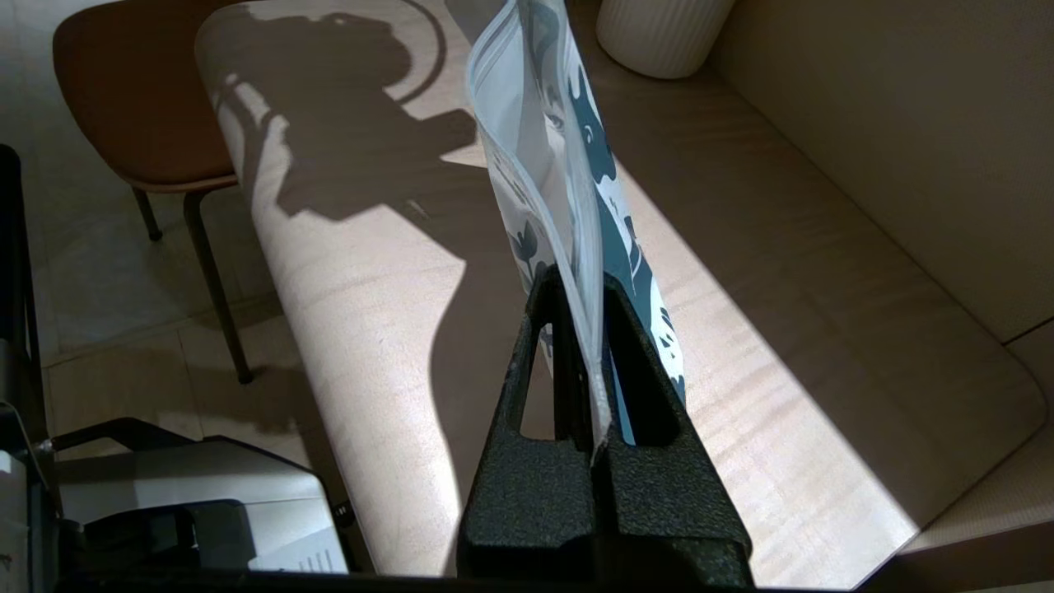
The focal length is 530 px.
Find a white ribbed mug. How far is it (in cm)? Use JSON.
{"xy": [656, 34], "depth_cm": 37.6}
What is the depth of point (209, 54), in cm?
34.7
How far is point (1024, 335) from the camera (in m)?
0.304
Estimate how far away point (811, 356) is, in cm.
28.2
